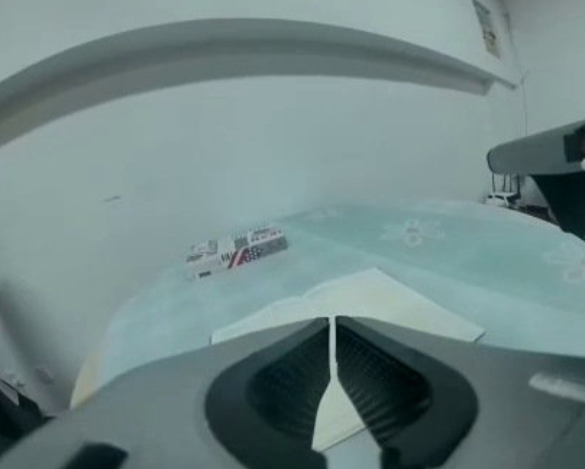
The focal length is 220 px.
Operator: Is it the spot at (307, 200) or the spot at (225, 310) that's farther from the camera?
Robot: The spot at (307, 200) is the more distant one.
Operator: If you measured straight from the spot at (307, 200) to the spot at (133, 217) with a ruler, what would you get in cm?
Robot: Looks like 69.3 cm.
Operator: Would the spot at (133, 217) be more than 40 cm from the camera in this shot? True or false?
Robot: true
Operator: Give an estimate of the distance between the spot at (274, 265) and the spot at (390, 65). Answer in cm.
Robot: approx 124.5 cm
